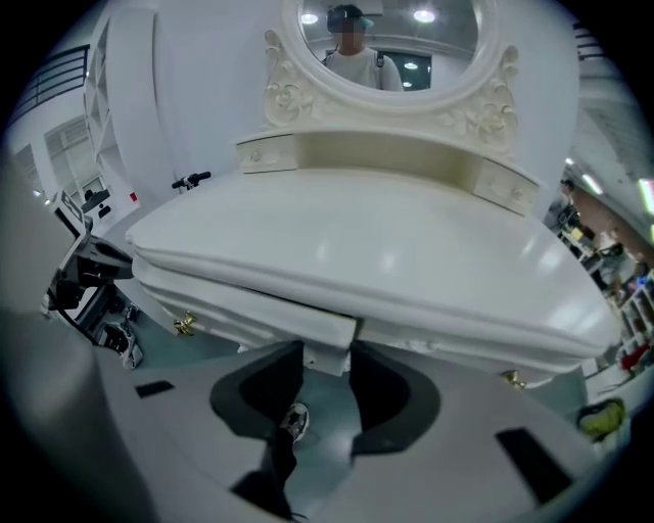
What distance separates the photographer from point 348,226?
123 mm

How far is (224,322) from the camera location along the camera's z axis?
0.115 meters

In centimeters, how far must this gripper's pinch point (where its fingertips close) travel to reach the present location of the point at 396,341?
7.4

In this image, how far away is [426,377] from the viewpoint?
0.155 ft

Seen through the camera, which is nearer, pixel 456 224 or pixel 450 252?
pixel 450 252

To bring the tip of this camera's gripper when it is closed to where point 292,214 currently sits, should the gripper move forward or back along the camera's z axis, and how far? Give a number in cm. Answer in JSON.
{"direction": "forward", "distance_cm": 3.9}

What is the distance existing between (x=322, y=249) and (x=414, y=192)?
18.9 cm

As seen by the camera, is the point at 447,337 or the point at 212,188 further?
the point at 212,188

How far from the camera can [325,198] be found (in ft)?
0.552

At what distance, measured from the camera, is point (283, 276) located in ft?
0.289

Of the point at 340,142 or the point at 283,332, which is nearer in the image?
the point at 283,332

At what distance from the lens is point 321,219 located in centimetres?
13.2

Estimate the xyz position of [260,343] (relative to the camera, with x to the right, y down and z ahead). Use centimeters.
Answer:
(-5.9, 6.9, 11.7)

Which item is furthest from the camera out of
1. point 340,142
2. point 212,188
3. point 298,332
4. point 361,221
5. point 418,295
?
point 340,142

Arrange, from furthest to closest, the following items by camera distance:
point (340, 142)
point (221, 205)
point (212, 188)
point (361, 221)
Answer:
point (340, 142) → point (212, 188) → point (221, 205) → point (361, 221)

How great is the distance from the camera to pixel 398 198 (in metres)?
0.174

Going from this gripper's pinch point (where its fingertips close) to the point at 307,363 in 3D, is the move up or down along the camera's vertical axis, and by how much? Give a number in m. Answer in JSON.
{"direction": "down", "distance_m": 0.023}

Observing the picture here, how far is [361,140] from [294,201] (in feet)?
0.872

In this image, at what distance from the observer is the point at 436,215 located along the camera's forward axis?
0.144 m

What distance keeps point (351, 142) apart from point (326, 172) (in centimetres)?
9.9

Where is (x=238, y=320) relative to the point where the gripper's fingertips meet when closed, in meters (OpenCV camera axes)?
(-0.064, -0.008, 0.002)

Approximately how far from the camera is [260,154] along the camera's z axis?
291 mm

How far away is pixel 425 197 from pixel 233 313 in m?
0.258

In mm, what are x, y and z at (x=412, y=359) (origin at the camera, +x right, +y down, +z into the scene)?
(41, 47, 63)

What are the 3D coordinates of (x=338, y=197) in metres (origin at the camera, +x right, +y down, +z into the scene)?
(0.012, -0.078, 0.171)

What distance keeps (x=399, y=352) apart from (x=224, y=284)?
0.127 meters
